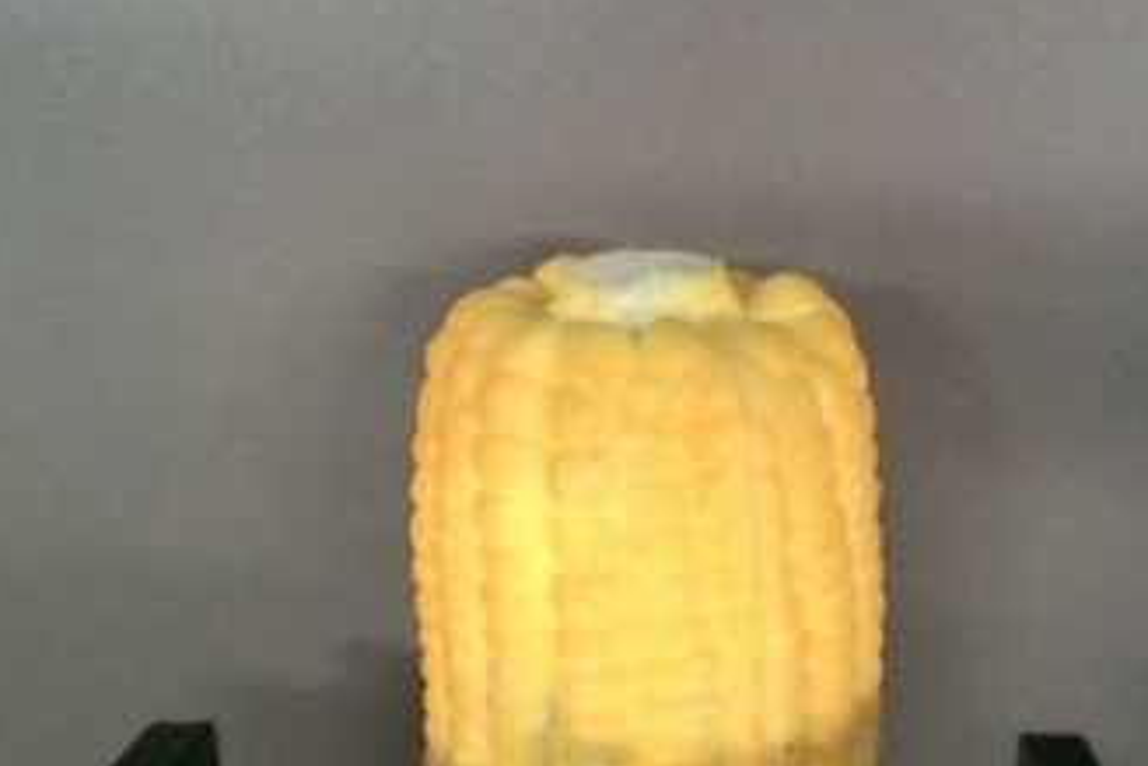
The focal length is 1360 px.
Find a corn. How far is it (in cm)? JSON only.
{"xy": [645, 431], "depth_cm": 12.5}
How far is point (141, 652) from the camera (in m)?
0.176
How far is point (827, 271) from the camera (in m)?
0.167
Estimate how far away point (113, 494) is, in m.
0.173
